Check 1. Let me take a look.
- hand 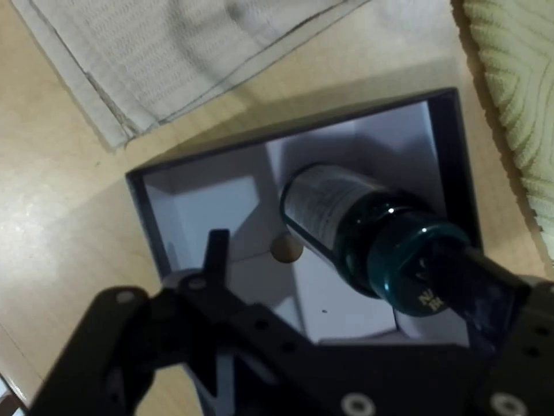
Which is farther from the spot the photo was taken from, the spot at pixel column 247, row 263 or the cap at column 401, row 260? The spot at pixel column 247, row 263 lies farther out.
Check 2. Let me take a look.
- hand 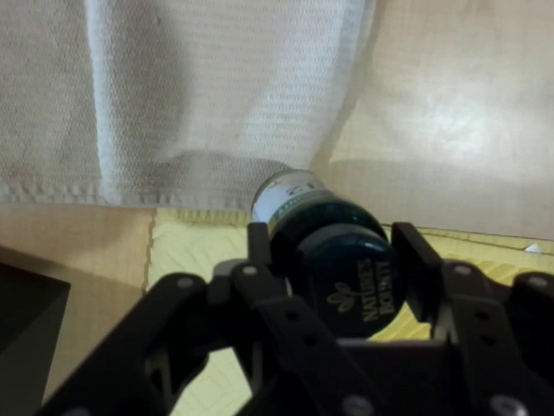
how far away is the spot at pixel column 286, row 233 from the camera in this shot Approximately 154 mm.
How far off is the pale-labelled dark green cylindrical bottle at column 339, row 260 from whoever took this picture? 138 mm, roughly.
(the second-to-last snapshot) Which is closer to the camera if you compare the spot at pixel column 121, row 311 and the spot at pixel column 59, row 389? The spot at pixel column 59, row 389 is closer.
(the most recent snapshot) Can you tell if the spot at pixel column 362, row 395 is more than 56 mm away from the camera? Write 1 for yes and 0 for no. 1
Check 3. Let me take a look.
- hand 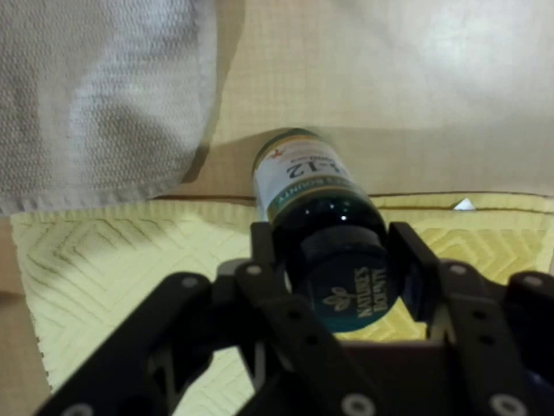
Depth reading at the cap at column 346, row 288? Its depth is about 151 mm.
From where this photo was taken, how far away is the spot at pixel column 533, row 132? Somewhere near 246 mm.
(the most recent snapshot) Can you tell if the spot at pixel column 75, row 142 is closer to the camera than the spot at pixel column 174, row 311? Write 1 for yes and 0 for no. 0
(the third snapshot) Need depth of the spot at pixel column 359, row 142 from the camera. Around 245 mm.
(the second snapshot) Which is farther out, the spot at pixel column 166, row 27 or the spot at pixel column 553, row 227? It would be the spot at pixel column 553, row 227.
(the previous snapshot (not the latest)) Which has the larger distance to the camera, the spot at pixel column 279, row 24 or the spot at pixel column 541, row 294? The spot at pixel column 279, row 24 is further.
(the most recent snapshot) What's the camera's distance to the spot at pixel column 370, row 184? That's 255 mm.
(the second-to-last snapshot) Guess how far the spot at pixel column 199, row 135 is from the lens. 274 mm, roughly.
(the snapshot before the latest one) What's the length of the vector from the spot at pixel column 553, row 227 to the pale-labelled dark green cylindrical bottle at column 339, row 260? Approximately 250 mm.
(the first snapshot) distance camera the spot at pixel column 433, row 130 The depth is 233 mm.
